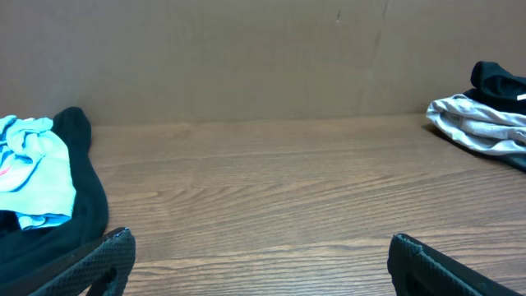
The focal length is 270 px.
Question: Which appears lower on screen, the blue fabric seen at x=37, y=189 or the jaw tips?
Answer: The jaw tips are lower in the picture.

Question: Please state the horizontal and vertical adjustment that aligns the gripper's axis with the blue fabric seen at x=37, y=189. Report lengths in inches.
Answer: Go 11.1 inches left and 4.6 inches down.

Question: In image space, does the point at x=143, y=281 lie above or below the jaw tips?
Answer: In the 2D image, the point at x=143, y=281 is below the jaw tips.

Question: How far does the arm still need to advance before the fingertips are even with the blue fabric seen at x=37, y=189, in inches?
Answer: 7.9 inches ahead.

